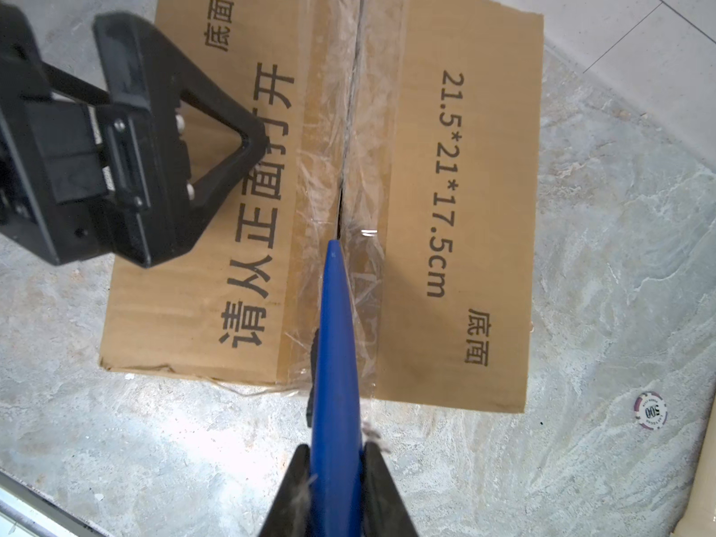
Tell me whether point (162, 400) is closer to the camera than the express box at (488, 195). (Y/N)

N

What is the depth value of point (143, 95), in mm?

Point (143, 95) sits about 88 millimeters away.

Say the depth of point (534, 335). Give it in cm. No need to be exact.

Point (534, 335) sits about 37 centimeters away.

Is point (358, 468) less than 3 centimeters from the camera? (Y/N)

N

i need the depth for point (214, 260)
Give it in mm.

It's 139 millimeters away.

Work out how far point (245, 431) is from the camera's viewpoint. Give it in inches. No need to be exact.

The depth is 12 inches.

